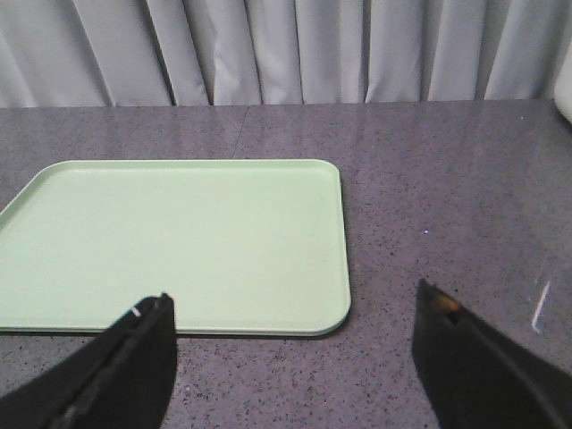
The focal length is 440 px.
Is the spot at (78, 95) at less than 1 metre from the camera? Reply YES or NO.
YES
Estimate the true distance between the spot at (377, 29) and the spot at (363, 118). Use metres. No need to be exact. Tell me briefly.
As the crow flies, the spot at (377, 29) to the spot at (363, 118) is 0.13 metres.
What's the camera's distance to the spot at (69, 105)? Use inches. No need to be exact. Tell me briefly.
The spot at (69, 105) has a depth from the camera of 30 inches.
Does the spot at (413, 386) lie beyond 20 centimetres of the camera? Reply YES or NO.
YES
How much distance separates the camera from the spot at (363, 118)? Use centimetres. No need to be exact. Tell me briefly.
The depth of the spot at (363, 118) is 67 centimetres.
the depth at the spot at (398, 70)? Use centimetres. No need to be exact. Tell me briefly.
The distance from the camera to the spot at (398, 70) is 69 centimetres.
